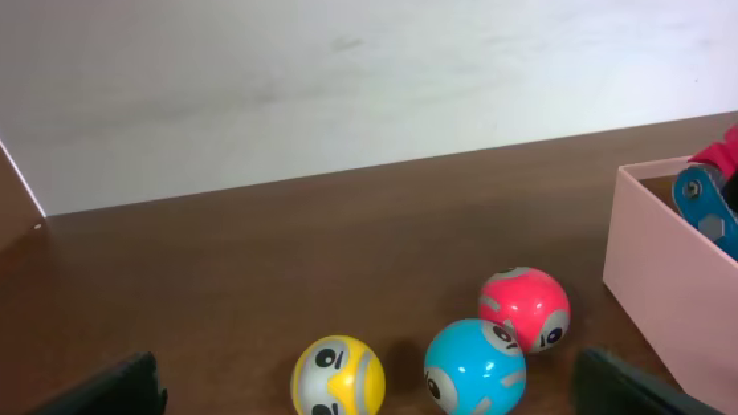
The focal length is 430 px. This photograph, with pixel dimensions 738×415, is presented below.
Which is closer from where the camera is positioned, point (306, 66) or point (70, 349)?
point (70, 349)

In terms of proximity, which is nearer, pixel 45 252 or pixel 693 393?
pixel 693 393

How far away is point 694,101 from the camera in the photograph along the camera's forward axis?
583 millimetres

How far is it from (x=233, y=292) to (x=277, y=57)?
316 mm

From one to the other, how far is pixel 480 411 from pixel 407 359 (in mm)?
79

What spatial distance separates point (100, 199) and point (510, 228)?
2.028 ft

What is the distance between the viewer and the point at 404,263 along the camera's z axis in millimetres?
411

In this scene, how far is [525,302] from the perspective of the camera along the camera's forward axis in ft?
0.885

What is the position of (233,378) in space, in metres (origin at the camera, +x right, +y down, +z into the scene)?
(-0.102, 0.129, 0.319)

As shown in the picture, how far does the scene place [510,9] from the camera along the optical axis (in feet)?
1.750

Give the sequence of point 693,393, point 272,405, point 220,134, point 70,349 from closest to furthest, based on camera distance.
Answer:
1. point 693,393
2. point 272,405
3. point 70,349
4. point 220,134

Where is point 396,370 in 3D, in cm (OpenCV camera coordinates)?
(2.0, 11.5, 30.0)

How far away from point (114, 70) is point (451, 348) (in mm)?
578

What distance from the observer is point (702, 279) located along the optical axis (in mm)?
220

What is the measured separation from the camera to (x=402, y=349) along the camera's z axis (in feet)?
1.039

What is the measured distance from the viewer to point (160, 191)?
667mm

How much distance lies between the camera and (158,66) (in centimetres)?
57.6

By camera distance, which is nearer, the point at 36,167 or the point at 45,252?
the point at 45,252

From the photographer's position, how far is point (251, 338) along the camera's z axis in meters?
0.355

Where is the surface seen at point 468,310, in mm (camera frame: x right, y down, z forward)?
(79, 82, 340)

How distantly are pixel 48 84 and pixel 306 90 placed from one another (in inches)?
13.99

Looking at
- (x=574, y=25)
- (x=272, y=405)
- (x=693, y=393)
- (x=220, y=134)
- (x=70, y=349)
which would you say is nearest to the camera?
(x=693, y=393)

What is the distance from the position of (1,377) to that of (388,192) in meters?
0.422
